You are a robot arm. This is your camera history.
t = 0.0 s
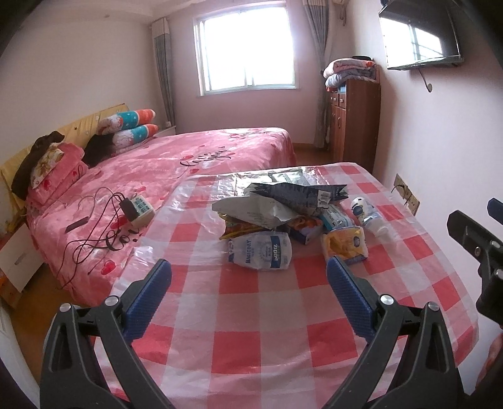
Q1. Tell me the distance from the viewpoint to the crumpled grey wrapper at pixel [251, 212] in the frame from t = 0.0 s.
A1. It's 29.2 centimeters away.

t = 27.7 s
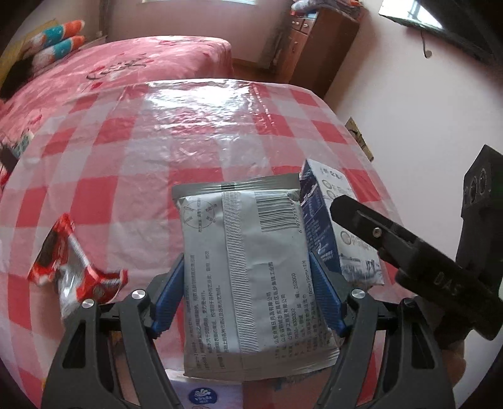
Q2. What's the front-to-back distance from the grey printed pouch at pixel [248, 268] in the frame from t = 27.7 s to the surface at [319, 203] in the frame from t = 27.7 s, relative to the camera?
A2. Around 4.6 centimeters deeper.

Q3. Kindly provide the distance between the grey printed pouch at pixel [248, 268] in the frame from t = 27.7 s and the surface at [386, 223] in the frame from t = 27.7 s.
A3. Approximately 8.0 centimeters.

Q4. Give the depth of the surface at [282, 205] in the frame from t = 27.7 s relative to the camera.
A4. The camera is 12.0 centimeters from the surface at [282, 205] in the frame from t = 27.7 s.

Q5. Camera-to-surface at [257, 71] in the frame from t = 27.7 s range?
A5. Depth: 187.6 centimeters.

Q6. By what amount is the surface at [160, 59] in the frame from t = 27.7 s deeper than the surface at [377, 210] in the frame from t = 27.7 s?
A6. Depth difference is 34.2 centimeters.

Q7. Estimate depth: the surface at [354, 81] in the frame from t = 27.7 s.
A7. Estimated at 86.3 centimeters.

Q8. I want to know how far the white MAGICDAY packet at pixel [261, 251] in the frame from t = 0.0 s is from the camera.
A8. It's roughly 27.2 centimeters from the lens.

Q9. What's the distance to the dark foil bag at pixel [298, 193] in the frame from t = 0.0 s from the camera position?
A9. About 29.2 centimeters.

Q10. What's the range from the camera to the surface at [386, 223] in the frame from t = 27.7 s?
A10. It's roughly 8.4 centimeters from the lens.

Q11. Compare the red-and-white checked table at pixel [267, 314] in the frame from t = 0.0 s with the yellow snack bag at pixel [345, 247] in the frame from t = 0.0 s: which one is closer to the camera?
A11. That would be the red-and-white checked table.

